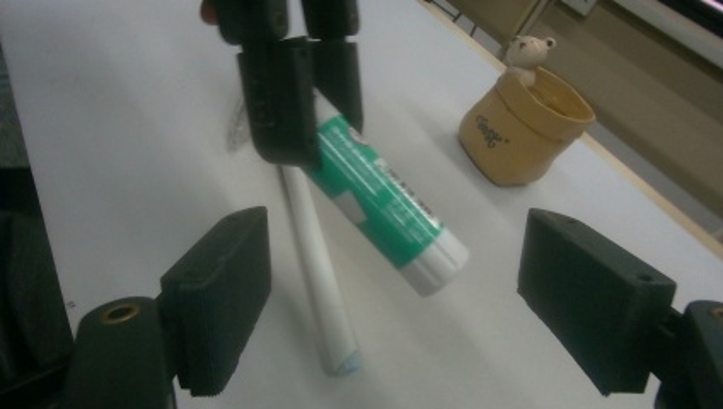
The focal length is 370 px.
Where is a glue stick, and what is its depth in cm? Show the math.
Position in the image: (384, 196)
Edges: (319, 141), (451, 277)
Span in pixels = √((451 − 319)² + (277 − 141)²) = 190 px
Real span ≈ 6.6 cm
Distance from the camera = focal length × real span / span in pixels = 370 × 6.6 / 190 = 12.9 cm
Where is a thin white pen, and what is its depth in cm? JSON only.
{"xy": [316, 256], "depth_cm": 19.8}
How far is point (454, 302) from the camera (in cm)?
22.1
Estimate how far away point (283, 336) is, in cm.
17.3
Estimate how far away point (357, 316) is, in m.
0.19
